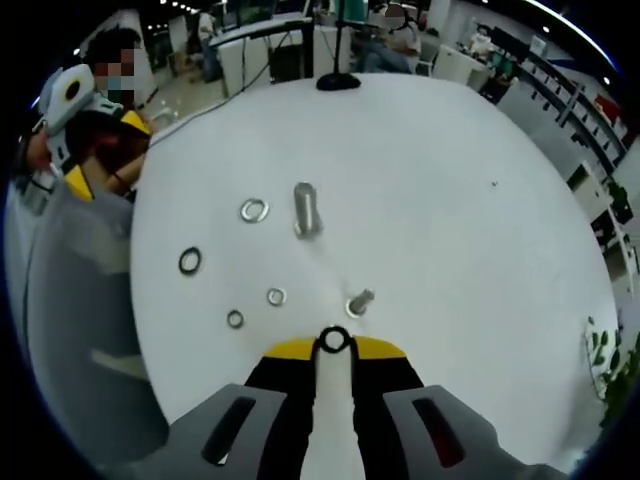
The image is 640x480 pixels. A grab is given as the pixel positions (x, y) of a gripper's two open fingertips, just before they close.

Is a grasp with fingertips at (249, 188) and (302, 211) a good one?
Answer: No

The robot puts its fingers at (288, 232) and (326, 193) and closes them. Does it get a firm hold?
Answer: Yes

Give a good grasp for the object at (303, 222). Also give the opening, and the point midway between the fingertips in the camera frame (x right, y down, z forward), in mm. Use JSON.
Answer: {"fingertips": [[280, 195], [336, 226]], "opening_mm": 65, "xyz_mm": [-19, -33, 199]}

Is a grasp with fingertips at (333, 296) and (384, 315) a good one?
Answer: Yes

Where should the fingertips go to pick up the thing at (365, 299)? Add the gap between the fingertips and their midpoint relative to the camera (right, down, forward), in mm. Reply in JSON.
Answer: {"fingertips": [[355, 319], [368, 288]], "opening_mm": 29, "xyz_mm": [29, 48, 168]}

